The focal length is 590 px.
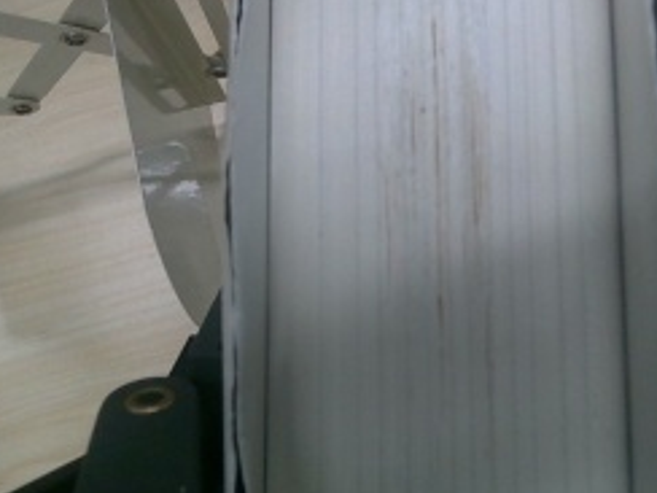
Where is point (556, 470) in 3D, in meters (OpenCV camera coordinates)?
(0.024, 0.024, 0.061)

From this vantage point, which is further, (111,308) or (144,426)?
(111,308)

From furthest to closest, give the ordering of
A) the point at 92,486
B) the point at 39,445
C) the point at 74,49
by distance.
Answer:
the point at 39,445
the point at 74,49
the point at 92,486

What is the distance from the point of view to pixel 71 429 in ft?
0.917

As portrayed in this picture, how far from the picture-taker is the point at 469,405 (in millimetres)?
63

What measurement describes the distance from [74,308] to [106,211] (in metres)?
0.050

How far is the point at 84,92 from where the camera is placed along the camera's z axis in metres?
0.295

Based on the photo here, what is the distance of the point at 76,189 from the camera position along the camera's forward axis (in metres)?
0.290

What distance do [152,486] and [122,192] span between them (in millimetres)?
250

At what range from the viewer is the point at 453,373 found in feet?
0.208

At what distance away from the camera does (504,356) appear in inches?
2.47

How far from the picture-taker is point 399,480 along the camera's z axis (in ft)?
0.207

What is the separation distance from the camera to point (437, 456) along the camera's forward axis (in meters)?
0.063

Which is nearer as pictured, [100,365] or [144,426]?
[144,426]

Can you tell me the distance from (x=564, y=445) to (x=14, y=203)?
0.961ft

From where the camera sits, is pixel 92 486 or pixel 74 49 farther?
pixel 74 49

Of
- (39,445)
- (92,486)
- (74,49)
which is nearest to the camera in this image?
(92,486)

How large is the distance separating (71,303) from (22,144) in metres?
0.083

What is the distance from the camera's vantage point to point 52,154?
0.292 meters

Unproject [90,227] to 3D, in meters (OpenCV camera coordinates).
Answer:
(-0.117, -0.009, 0.289)

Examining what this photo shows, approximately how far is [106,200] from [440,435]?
26.1 centimetres

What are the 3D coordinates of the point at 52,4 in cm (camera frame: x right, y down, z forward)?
(-13.9, -12.2, 29.9)

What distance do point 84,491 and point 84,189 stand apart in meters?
0.255
